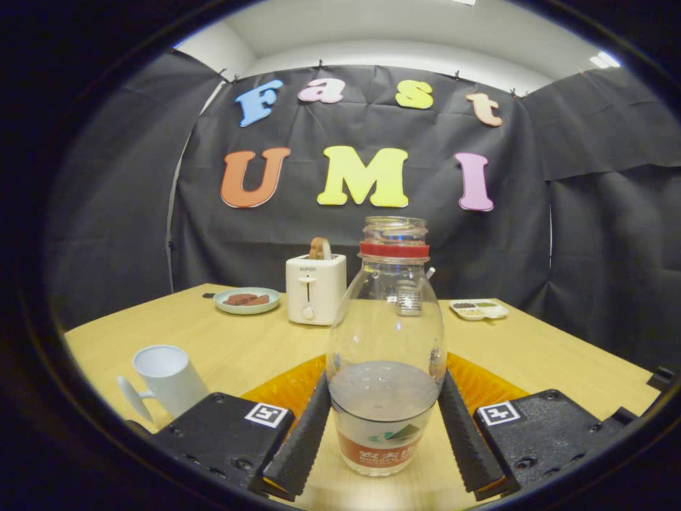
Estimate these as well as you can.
Looking at this photo, what's the depth of the small white divided dish located at (479, 309)?

About 57.0 centimeters.

quick check: the point at (256, 394) or the light wooden table located at (562, 355) closer to cam?

The point at (256, 394).

Is the white toaster located at (315, 287) less than 32 centimeters out from the lens? Reply YES or NO.

NO.

